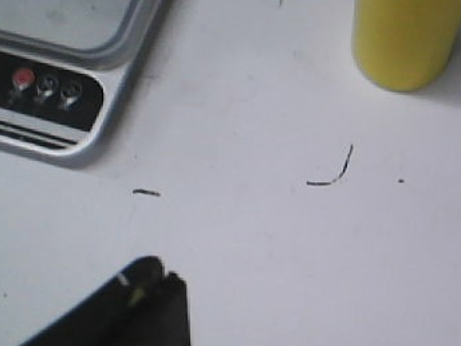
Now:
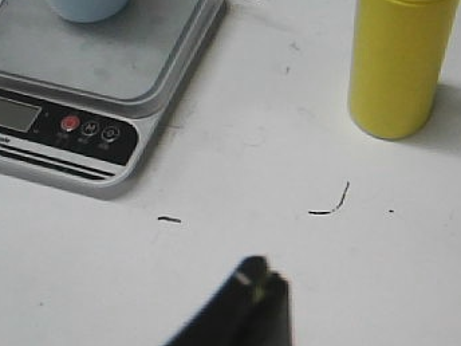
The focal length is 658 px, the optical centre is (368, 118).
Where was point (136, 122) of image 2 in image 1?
[100, 76]
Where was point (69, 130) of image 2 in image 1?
[22, 88]
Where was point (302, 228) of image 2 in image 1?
[298, 203]
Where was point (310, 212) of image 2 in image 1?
[308, 183]
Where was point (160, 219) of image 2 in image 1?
[135, 192]
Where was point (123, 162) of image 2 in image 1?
[88, 128]
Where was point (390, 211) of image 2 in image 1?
[400, 180]
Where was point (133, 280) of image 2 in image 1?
[106, 266]
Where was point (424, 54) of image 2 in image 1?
[445, 4]
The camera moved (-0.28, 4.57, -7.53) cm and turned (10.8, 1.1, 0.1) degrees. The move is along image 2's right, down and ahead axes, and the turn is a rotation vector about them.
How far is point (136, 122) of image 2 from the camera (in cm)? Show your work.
Match in image 1: (100, 76)
Lens distortion: small
With the camera's turn undone = (100, 76) rotated by (-10.8, -1.1, -0.1) degrees = (84, 201)
Shift in y = 201 - 122 = 79 px
Pixels from centre = 201 - 118 = 83 px
Depth = (focal length × move down - pixels from centre × move ahead) / shift = (658 × 4.57 - 83 × (-7.53)) / 79 = (3007.06 - (-624.99)) / 79 = 3632.05 / 79 = 46.0 cm
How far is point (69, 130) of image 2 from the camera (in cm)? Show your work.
Match in image 1: (22, 88)
Lens distortion: small
With the camera's turn undone = (22, 88) rotated by (-10.8, -1.1, -0.1) degrees = (2, 214)
Shift in y = 214 - 130 = 84 px
Pixels from centre = 214 - 118 = 96 px
Depth = (focal length × move down - pixels from centre × move ahead) / shift = (658 × 4.57 - 96 × (-7.53)) / 84 = (3007.06 - (-722.88)) / 84 = 3729.94 / 84 = 44.4 cm
